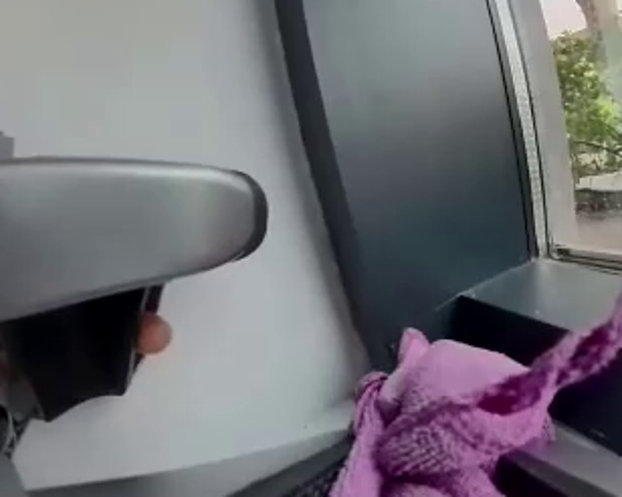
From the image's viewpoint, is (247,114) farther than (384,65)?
Yes

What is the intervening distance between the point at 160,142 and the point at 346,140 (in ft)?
0.304

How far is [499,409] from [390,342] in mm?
76

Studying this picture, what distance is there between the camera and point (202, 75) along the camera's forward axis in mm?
152

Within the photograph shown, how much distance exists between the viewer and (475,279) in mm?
144

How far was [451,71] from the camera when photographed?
0.129 m

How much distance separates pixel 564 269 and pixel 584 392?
0.081 meters

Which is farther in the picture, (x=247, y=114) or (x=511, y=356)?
(x=247, y=114)

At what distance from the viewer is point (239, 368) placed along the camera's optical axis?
0.551 ft

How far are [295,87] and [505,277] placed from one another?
151mm

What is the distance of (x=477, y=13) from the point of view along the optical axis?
128 mm

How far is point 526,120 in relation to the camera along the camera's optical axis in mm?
140

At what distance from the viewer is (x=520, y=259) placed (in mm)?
151

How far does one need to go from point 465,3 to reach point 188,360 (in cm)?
23.8

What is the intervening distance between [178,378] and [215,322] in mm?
38

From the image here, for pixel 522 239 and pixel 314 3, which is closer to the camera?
pixel 314 3

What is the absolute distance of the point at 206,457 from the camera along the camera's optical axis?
0.547 ft

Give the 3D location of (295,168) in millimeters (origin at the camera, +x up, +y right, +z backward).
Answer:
(41, -9, -164)

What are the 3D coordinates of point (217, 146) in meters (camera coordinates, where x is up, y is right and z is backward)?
(0.050, -0.048, -0.157)

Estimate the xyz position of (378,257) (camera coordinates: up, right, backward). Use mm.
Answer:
(-4, 29, -131)

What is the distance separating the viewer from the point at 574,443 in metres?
0.080
